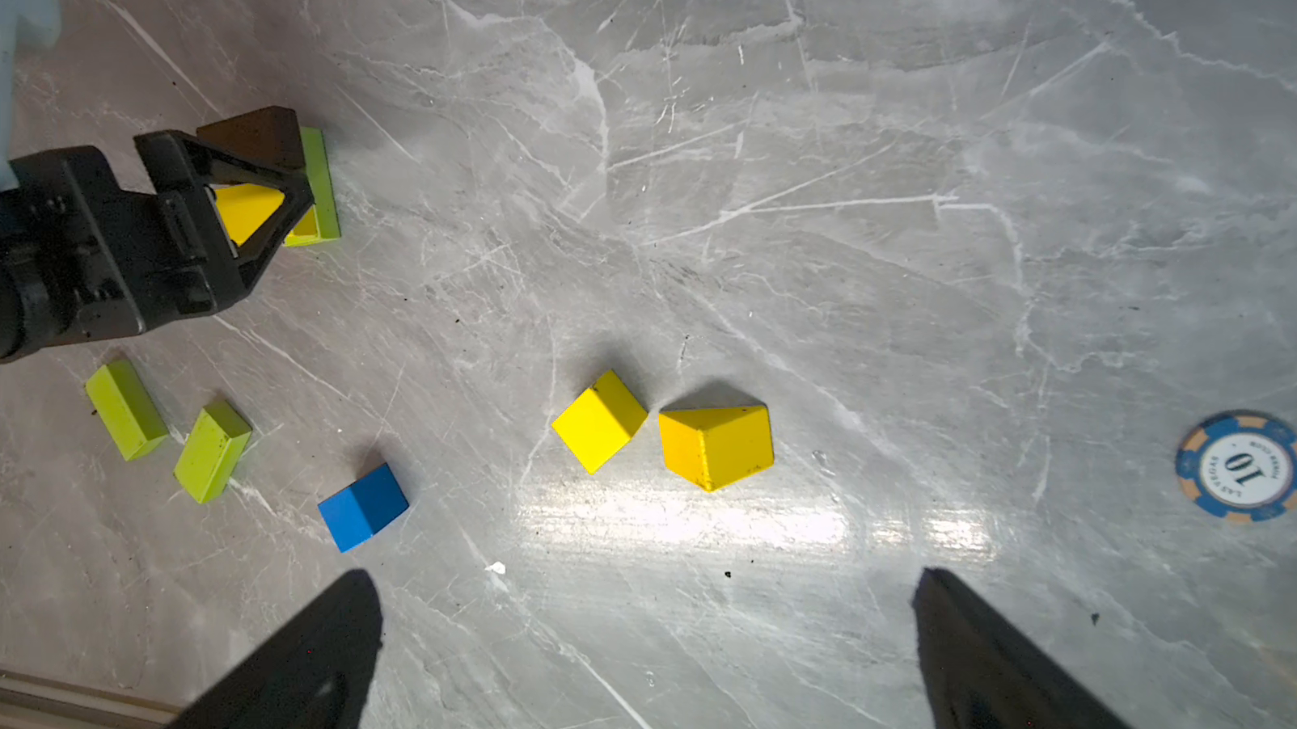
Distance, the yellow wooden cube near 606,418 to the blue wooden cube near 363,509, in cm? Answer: 16.2 cm
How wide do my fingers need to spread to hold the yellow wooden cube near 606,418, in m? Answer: 0.038 m
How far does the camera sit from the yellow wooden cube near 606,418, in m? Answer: 0.254 m
